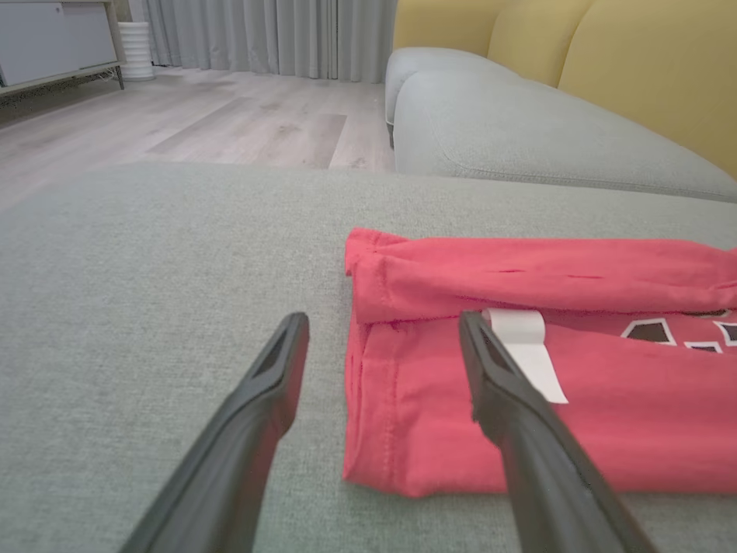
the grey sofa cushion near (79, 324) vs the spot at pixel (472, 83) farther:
the spot at pixel (472, 83)
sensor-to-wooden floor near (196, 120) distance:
1.92 metres
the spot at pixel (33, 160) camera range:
1.38 metres
